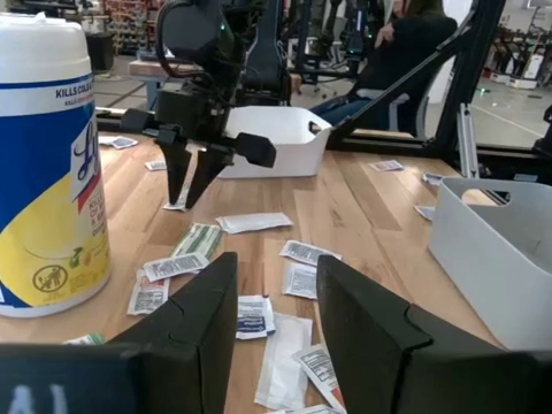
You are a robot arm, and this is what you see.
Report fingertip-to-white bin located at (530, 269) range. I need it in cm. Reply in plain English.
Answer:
Distance from the fingertips to the white bin located at (530, 269): 25.3 centimeters.
